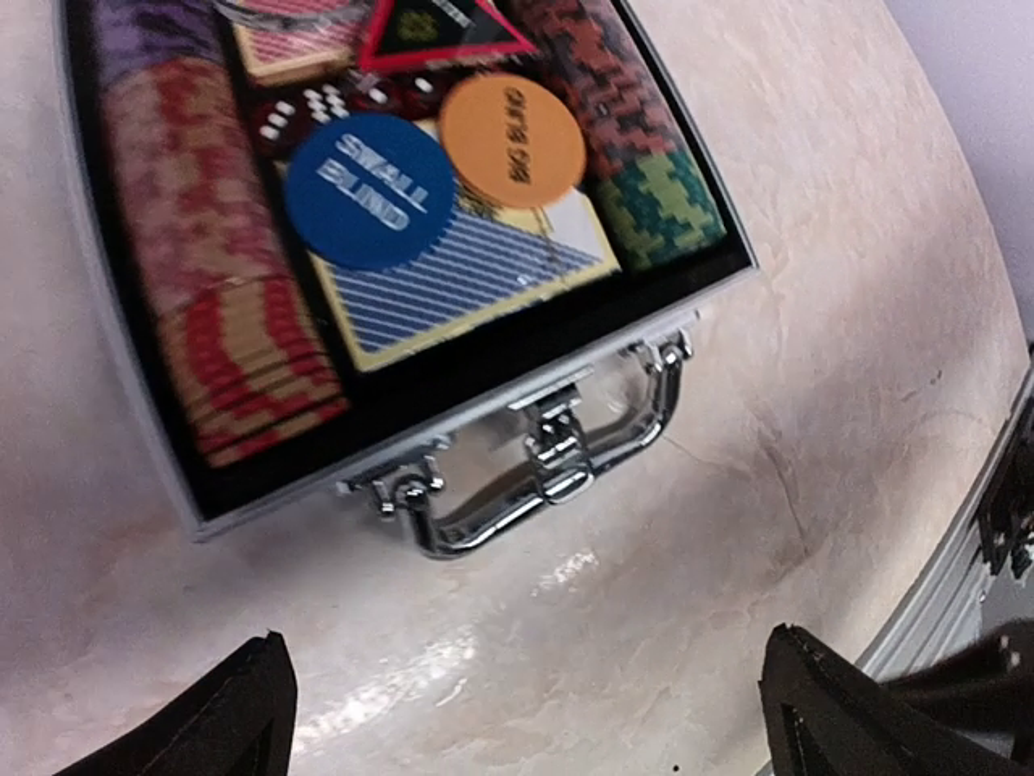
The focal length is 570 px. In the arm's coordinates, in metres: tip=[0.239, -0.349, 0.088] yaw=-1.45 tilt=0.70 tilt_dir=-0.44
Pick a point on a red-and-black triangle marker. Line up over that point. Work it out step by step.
Red-and-black triangle marker: pixel (414, 33)
Going straight down, the gripper lands at: (415, 584)
Offset right in the picture: about -0.013 m
Offset up in the picture: about 0.166 m
Picture right, in the arm's axes = (cos(yaw), sin(yaw)) = (cos(-1.45), sin(-1.45)) = (0.121, -0.993)
Picture up, in the arm's axes = (-sin(yaw), cos(yaw)) = (0.993, 0.121)
Move = offset right * picture right + offset up * picture up = -0.013 * (0.121, -0.993) + 0.166 * (0.993, 0.121) = (0.163, 0.033) m
New position = tip + move = (0.239, -0.349) + (0.163, 0.033) = (0.402, -0.316) m
Length of the move = sqrt(0.163^2 + 0.033^2) = 0.166 m
Lined up to begin with (within 0.02 m)? 0.166 >= 0.02, so no
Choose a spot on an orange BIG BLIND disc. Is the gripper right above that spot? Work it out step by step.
Orange BIG BLIND disc: pixel (511, 138)
Going straight down, the gripper lands at: (415, 584)
Offset right in the picture: about 0.021 m
Offset up in the picture: about 0.135 m
Picture right, in the arm's axes = (cos(yaw), sin(yaw)) = (cos(-1.45), sin(-1.45)) = (0.121, -0.993)
Picture up, in the arm's axes = (-sin(yaw), cos(yaw)) = (0.993, 0.121)
Move = offset right * picture right + offset up * picture up = 0.021 * (0.121, -0.993) + 0.135 * (0.993, 0.121) = (0.137, -0.005) m
New position = tip + move = (0.239, -0.349) + (0.137, -0.005) = (0.376, -0.354) m
Length of the move = sqrt(0.137^2 + (-0.005)^2) = 0.137 m
Lined up (within 0.02 m)? 0.137 >= 0.02, so no
